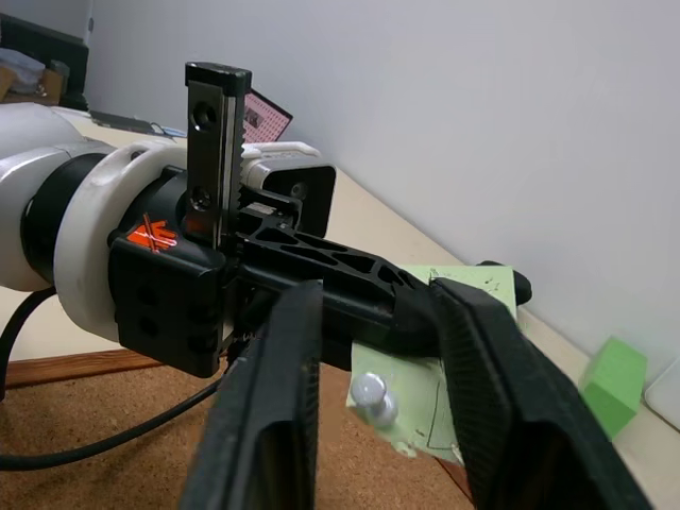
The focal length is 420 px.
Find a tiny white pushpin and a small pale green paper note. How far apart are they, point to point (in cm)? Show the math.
Tiny white pushpin: pixel (369, 392), depth ≈ 11.0 cm
Small pale green paper note: pixel (421, 427), depth ≈ 10.9 cm
Difference across the image ≈ 1.6 cm
Depth difference = 11.0 - 10.9 = 0.1 cm
Distance = √(difference across the image² + depth difference²) = √(1.6² + 0.1²) = 1.6 cm
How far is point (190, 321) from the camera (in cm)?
11.3
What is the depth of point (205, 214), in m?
0.113
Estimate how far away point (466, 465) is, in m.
0.078
